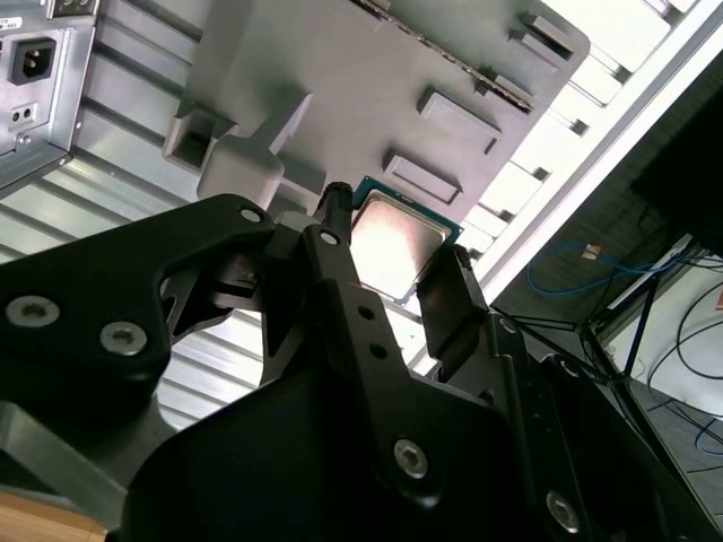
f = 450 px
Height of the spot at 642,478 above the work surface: 10.2 inches
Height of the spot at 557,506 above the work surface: 10.8 inches
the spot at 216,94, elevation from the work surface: 0.0 inches
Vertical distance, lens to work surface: 12.3 inches
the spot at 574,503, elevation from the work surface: 10.7 inches
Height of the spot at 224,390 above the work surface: 0.0 inches
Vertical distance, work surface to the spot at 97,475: 11.0 inches
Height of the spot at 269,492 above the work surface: 11.0 inches
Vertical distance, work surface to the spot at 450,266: 7.4 inches
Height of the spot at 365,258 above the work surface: 7.1 inches
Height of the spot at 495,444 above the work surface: 10.3 inches
